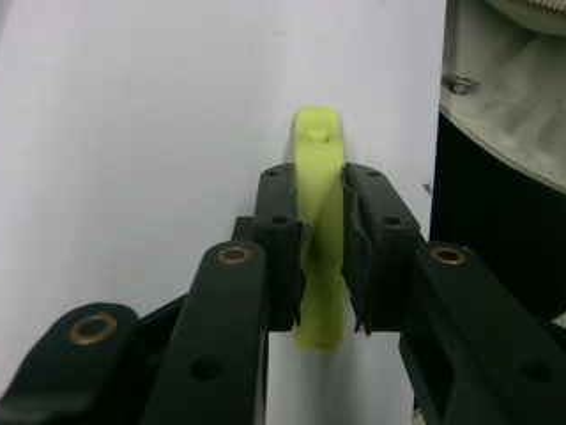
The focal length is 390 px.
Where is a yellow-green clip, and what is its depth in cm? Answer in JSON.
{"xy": [321, 220], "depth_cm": 9.6}
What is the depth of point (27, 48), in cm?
11.6
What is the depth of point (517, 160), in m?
0.155
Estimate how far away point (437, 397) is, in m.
0.067
